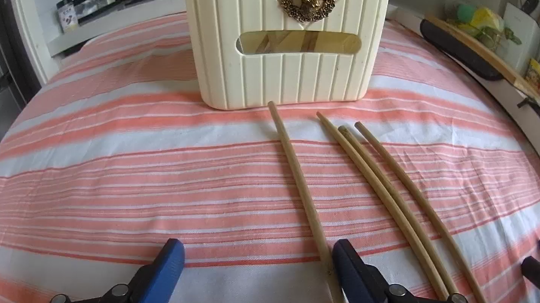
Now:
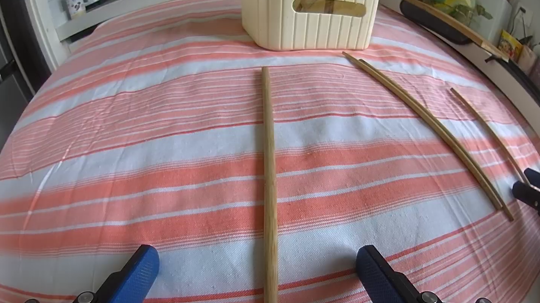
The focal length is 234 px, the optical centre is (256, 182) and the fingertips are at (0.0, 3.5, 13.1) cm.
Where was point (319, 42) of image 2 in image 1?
[286, 96]
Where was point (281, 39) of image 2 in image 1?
[226, 94]
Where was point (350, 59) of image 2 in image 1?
[325, 127]
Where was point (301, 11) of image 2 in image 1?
[254, 53]
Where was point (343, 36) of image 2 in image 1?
[324, 84]
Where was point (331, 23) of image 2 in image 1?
[303, 67]
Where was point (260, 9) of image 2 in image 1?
[195, 51]
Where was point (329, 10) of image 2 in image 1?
[308, 44]
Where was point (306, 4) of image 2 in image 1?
[275, 37]
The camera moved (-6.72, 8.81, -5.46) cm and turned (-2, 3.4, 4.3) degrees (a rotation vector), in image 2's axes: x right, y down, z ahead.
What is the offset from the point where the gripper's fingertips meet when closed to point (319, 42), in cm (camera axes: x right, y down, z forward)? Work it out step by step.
Same point in image 1: (286, 96)
Lens distortion: too large to triangulate
Estimated depth: about 23.7 cm
Right of the camera: about 7.5 cm
Down from the camera: about -16.7 cm
From the fingertips = (right, down, depth) - fingertips = (7.5, -16.7, 23.7) - (0.0, 3.5, 13.1) = (7.5, -20.2, 10.6) cm
If I closed now, would that point be between the fingertips? no
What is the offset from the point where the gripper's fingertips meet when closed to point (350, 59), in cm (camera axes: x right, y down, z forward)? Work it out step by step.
Same point in image 1: (325, 127)
Lens distortion: too large to triangulate
Estimated depth: about 22.6 cm
Right of the camera: about 10.7 cm
Down from the camera: about -14.0 cm
From the fingertips = (right, down, depth) - fingertips = (10.7, -14.0, 22.6) - (0.0, 3.5, 13.1) = (10.7, -17.5, 9.5) cm
If I closed now, would that point be between the fingertips? no
